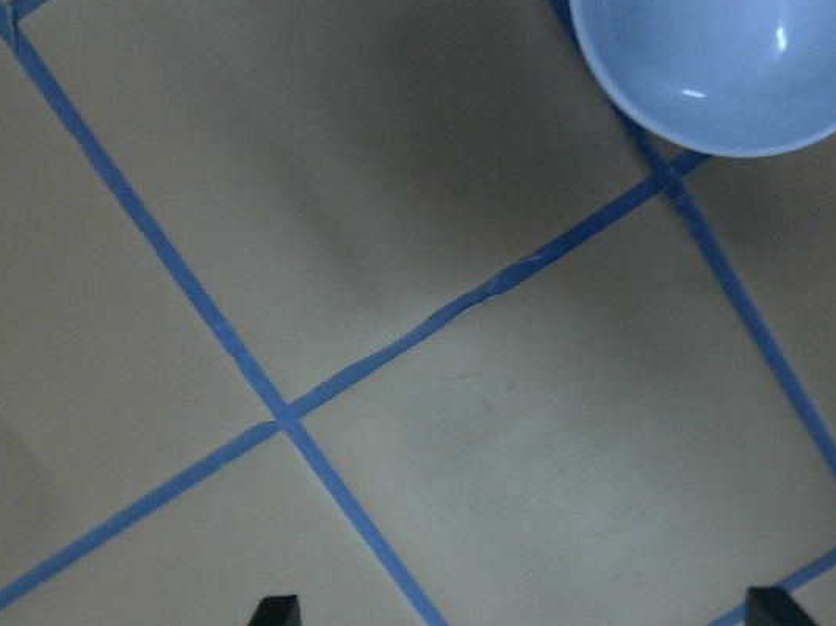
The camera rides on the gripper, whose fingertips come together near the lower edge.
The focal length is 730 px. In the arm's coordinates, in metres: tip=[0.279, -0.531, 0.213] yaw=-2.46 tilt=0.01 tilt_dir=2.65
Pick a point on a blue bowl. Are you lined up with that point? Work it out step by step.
Blue bowl: pixel (733, 61)
Going straight down, the gripper lands at: (487, 409)
Offset right in the image ≈ 0.118 m
Offset up in the image ≈ 0.166 m
Image right, in the arm's axes = (cos(yaw), sin(yaw)) = (cos(-2.46), sin(-2.46)) = (-0.777, -0.630)
Image up, in the arm's axes = (-sin(yaw), cos(yaw)) = (0.630, -0.777)
Move = offset right × image right + offset up × image up = 0.118 × (-0.777, -0.630) + 0.166 × (0.630, -0.777) = (0.013, -0.203) m
Target = tip + move = (0.279, -0.531) + (0.013, -0.203) = (0.292, -0.734) m
Distance to move = √(0.013² + (-0.203)²) = 0.203 m
Lined up (within 0.02 m)? 0.203 ≥ 0.02, so no
